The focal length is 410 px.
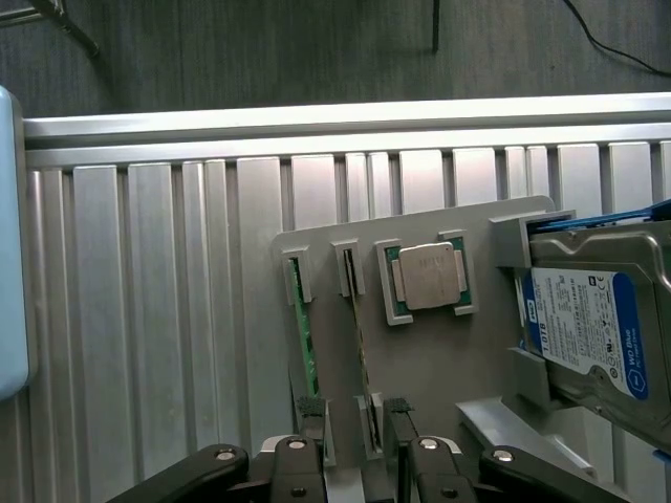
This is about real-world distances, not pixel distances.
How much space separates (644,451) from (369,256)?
255mm

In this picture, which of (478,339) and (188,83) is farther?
(188,83)

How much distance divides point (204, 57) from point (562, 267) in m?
1.169

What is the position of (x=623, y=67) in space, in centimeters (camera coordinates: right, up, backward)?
(85.3, 55.8, -120.5)

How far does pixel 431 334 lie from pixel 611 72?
1.320 meters

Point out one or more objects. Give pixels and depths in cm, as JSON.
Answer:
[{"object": "ram", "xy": [361, 335], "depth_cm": 28.3}, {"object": "small square silver processor chip", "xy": [430, 275], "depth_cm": 28.3}, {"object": "blue-white label", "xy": [587, 325], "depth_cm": 21.6}]

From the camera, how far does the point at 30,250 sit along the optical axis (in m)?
0.292

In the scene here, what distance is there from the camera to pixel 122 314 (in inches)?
11.59

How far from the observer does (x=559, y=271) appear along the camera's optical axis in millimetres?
234

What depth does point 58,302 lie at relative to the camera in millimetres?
294

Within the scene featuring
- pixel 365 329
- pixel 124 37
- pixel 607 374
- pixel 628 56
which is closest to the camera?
pixel 607 374

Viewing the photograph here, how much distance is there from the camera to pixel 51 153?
11.56 inches

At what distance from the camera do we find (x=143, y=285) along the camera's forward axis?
0.295 m

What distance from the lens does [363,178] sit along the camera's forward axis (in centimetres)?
30.2

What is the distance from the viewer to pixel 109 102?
1117mm

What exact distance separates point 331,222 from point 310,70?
98.9 cm

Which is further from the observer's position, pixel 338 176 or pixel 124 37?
pixel 124 37

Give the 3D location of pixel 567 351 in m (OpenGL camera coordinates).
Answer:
(0.136, -0.055, -0.238)
